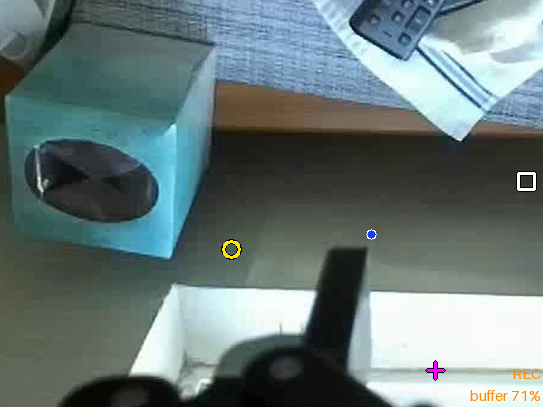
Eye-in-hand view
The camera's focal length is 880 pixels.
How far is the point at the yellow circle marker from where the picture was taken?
Approx. 28.7 inches.
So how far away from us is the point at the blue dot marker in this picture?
Approx. 28.8 inches.
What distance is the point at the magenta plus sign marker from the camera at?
Approx. 27.5 inches.
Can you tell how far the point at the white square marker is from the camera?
Approx. 30.5 inches.
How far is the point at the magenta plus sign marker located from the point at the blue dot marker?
Approx. 4.8 inches.
